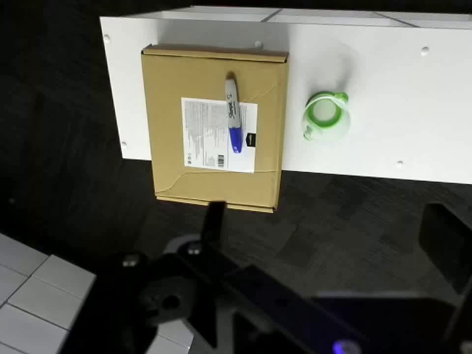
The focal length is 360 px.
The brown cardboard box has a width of 25.3 cm.
